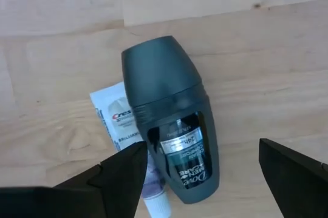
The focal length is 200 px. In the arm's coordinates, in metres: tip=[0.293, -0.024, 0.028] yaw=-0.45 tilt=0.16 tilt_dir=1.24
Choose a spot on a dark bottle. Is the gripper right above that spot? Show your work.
Dark bottle: at (169, 115)
Going straight down, the gripper lands at: (201, 140)
Offset right in the picture ~ -0.019 m
Offset up in the picture ~ 0.015 m
Picture right, in the arm's axes = (cos(yaw), sin(yaw)) = (cos(-0.45), sin(-0.45)) = (0.900, -0.435)
Picture up, in the arm's axes = (-sin(yaw), cos(yaw)) = (0.435, 0.900)
Move = offset right * picture right + offset up * picture up = -0.019 * (0.900, -0.435) + 0.015 * (0.435, 0.900) = (-0.011, 0.022) m
Goal = tip + move = (0.293, -0.024) + (-0.011, 0.022) = (0.282, -0.002) m
Distance to move = sqrt((-0.011)**2 + 0.022**2) = 0.025 m
Lined up (within 0.02 m)? 0.025 >= 0.02, so no
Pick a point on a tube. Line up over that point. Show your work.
Tube: at (124, 131)
Going straight down, the gripper lands at: (201, 140)
Offset right in the picture ~ -0.053 m
Offset up in the picture ~ -0.001 m
Picture right, in the arm's axes = (cos(yaw), sin(yaw)) = (cos(-0.45), sin(-0.45)) = (0.900, -0.435)
Picture up, in the arm's axes = (-sin(yaw), cos(yaw)) = (0.435, 0.900)
Move = offset right * picture right + offset up * picture up = -0.053 * (0.900, -0.435) + (-0.001) * (0.435, 0.900) = (-0.048, 0.022) m
Goal = tip + move = (0.293, -0.024) + (-0.048, 0.022) = (0.245, -0.002) m
Distance to move = sqrt((-0.048)**2 + 0.022**2) = 0.053 m
Lined up before moving (within 0.02 m)? 0.053 >= 0.02, so no
